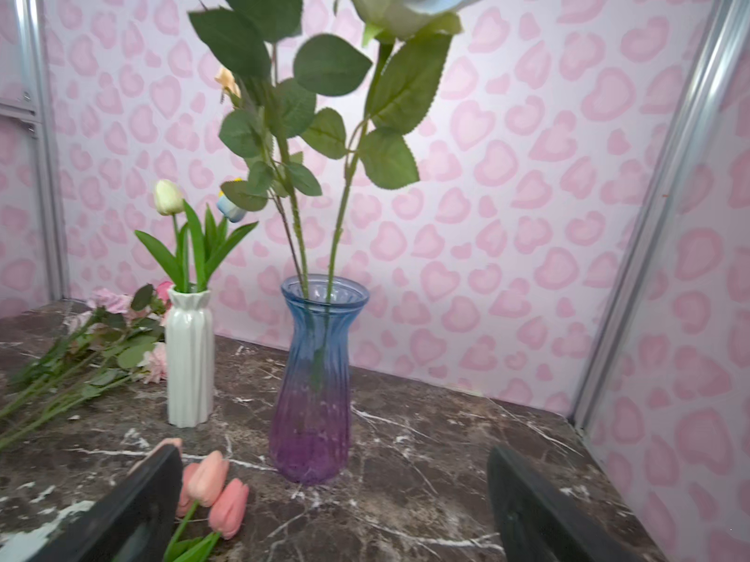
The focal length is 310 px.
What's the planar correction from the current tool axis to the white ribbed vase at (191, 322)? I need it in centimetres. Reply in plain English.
To center the white ribbed vase at (191, 322) on the tool axis, the gripper moves 18.3 cm left and 13.4 cm down.
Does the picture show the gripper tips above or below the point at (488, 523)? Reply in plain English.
In the picture, the gripper tips are above the point at (488, 523).
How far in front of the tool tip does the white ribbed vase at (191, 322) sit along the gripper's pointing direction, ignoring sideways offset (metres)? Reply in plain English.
Along the tool axis, the white ribbed vase at (191, 322) sits beyond the tool tip by 0.272 m.
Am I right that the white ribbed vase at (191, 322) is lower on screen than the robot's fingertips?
No.
